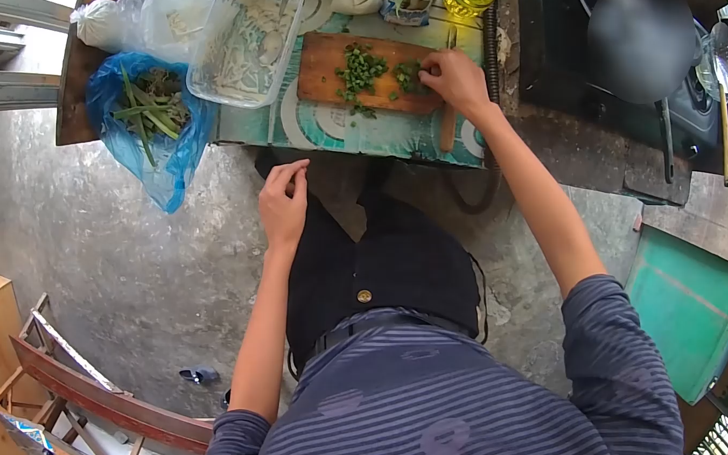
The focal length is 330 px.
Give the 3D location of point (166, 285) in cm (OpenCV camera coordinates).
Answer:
(-99.1, 30.9, 144.7)

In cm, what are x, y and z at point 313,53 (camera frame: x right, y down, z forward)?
(-7.6, -27.0, 46.1)

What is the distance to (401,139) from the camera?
20.89 inches

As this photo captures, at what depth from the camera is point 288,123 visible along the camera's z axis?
50.4cm

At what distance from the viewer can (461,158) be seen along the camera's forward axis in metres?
0.547

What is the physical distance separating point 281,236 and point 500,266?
141.1 centimetres

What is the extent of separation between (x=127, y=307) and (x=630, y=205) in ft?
10.469

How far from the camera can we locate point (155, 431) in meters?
1.191

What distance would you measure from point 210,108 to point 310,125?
0.535 feet

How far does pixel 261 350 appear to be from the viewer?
36.9 cm

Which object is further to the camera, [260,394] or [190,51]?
[190,51]

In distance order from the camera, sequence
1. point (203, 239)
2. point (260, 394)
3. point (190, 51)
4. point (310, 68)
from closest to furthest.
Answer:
point (260, 394) < point (190, 51) < point (310, 68) < point (203, 239)

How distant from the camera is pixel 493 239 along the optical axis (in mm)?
1506

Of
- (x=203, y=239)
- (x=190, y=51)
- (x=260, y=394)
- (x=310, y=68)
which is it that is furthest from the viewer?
(x=203, y=239)

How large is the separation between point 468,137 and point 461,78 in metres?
0.155

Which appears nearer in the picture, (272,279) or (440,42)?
(272,279)

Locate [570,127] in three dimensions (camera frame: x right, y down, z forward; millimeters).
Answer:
(423, -194, 554)

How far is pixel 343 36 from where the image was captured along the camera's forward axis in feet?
1.506

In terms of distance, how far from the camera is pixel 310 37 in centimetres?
45.3

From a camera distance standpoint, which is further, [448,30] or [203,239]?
[203,239]

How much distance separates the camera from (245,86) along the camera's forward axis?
1.560ft

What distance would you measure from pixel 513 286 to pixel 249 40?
1.660 m

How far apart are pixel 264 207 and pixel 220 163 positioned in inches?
38.39
